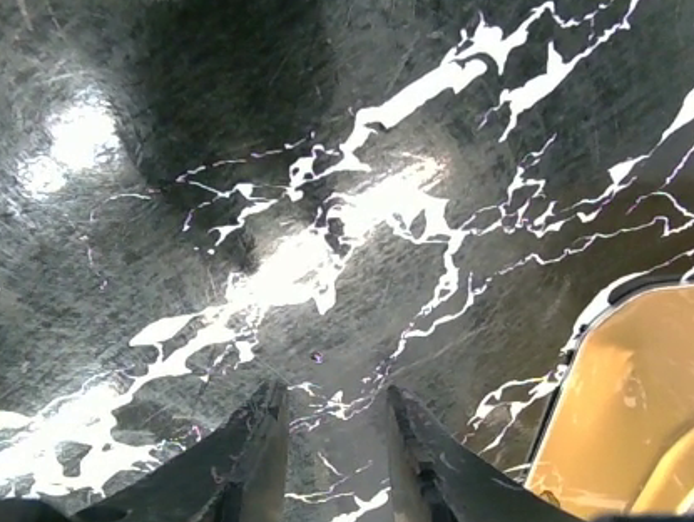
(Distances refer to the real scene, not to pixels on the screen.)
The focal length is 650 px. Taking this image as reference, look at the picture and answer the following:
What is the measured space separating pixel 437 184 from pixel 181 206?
0.06m

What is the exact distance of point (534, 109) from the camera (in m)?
0.15

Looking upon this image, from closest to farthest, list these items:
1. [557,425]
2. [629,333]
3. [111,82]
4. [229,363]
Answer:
1. [111,82]
2. [229,363]
3. [629,333]
4. [557,425]

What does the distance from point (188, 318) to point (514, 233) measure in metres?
0.09

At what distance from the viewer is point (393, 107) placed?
0.14 m

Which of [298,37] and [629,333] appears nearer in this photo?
[298,37]

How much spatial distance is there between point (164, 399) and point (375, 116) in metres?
0.10

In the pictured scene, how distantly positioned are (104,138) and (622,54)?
0.11 metres

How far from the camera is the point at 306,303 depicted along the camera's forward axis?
0.17 m

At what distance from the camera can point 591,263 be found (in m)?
0.18

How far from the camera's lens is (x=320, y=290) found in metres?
0.17

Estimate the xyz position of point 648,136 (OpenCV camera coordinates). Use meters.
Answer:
(0.073, -0.030, 0.159)

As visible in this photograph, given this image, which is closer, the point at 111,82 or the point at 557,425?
the point at 111,82

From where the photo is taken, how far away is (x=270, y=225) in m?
0.15

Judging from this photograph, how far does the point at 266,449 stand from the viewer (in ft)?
0.33

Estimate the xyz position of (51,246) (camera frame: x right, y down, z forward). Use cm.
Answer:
(-6.4, -0.3, 14.2)

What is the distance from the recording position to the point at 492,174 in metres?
0.16

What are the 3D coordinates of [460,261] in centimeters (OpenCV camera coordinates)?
(3.0, 0.0, 17.0)

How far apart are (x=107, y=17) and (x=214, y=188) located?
1.54 inches

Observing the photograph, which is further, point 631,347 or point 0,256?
point 631,347

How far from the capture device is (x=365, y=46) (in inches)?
5.16

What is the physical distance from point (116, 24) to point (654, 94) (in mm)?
117

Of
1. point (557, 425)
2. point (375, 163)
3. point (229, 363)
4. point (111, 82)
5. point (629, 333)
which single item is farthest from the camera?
point (557, 425)
